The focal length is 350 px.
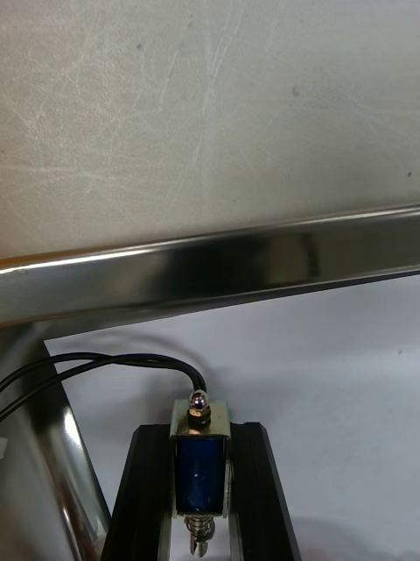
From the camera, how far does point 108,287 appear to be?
0.217ft

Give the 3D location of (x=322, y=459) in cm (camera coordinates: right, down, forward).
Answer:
(4.1, 6.3, 11.5)

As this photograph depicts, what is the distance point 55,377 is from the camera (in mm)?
97

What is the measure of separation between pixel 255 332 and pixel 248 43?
0.240 feet

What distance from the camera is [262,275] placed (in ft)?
0.225

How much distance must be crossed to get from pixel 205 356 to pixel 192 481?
0.108ft

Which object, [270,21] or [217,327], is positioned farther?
[217,327]

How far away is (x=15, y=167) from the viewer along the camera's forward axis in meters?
0.084

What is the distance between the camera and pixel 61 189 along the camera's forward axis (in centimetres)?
8.6

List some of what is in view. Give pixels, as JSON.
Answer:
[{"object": "black cable", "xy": [115, 361]}]

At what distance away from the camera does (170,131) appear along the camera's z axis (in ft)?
0.272

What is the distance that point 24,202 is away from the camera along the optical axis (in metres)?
0.087

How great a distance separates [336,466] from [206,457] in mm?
55

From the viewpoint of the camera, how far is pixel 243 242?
6.6 centimetres

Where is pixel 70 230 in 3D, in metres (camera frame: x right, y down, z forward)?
(-0.034, -0.011, 0.089)

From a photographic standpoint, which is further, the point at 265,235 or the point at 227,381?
the point at 227,381

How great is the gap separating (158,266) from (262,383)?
0.192 feet
